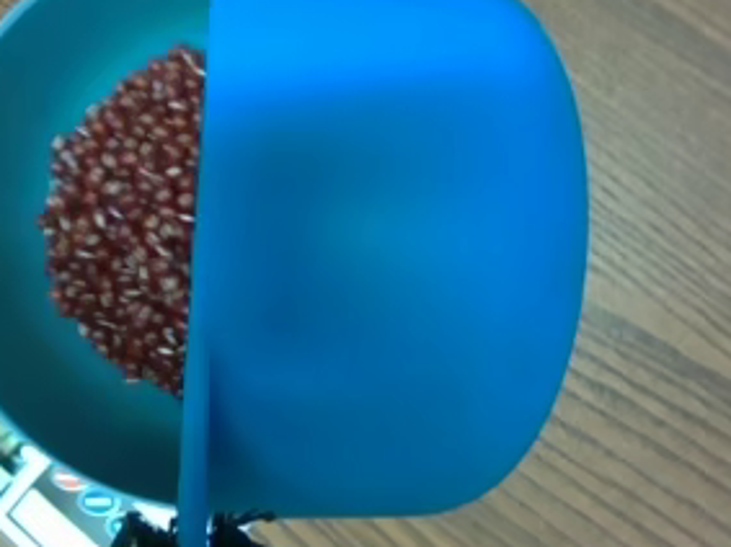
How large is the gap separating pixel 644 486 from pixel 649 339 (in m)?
0.056

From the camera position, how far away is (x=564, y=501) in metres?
0.341

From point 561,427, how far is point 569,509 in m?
0.032

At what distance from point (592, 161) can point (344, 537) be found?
0.176 meters

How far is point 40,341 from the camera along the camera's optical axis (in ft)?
0.874

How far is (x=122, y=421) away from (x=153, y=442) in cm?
1.3

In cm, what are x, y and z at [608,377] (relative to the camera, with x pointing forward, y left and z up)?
(34.4, -9.0, -4.0)

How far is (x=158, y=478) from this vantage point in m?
0.242

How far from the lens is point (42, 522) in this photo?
1.022 ft

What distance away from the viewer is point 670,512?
1.128ft

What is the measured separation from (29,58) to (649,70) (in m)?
0.234

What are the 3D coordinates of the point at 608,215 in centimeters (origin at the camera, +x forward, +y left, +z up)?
(34.5, -9.0, 2.2)

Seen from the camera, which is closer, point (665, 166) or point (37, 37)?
point (37, 37)

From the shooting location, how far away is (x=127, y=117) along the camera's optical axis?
280 millimetres

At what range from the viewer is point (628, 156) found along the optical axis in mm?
347

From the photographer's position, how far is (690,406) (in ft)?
1.133

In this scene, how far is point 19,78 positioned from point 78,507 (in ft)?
0.541

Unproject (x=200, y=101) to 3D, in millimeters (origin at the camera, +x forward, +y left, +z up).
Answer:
(280, 57, 59)

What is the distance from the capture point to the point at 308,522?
33.5 centimetres
